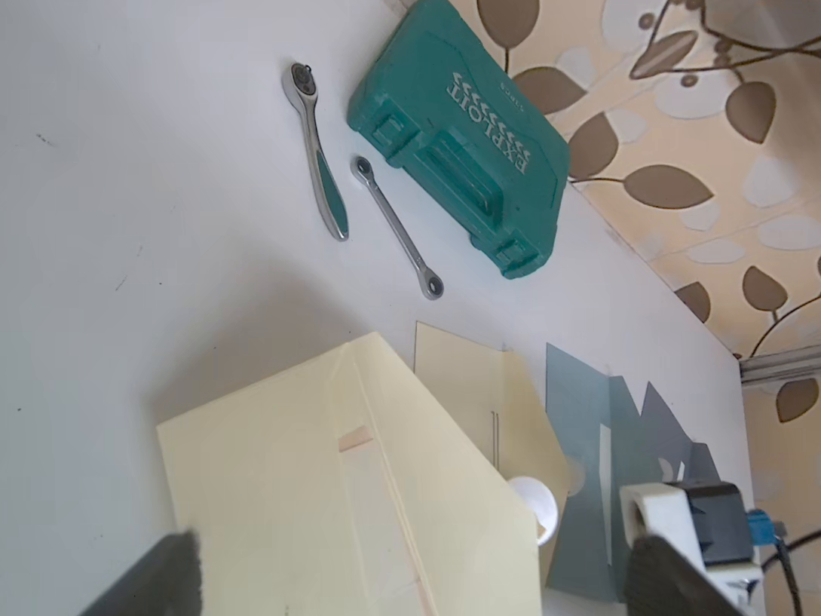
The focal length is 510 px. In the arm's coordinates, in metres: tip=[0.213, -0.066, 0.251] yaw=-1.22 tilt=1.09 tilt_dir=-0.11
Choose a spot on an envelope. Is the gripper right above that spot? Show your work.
Envelope: at (320, 529)
Where the gripper would land: (110, 544)
Error right in the picture: about 0.070 m
Error up in the picture: about 0.006 m
Picture right, in the arm's axes = (cos(yaw), sin(yaw)) = (cos(-1.22), sin(-1.22)) = (0.344, -0.939)
Picture up, in the arm's axes = (-sin(yaw), cos(yaw)) = (0.939, 0.344)
Move = error right * picture right + error up * picture up = 0.070 * (0.344, -0.939) + 0.006 * (0.939, 0.344) = (0.030, -0.064) m
Target = tip + move = (0.213, -0.066) + (0.030, -0.064) = (0.243, -0.130) m
Distance to move = sqrt(0.030^2 + (-0.064)^2) = 0.071 m
Lined up (within 0.02 m)? 0.071 >= 0.02, so no
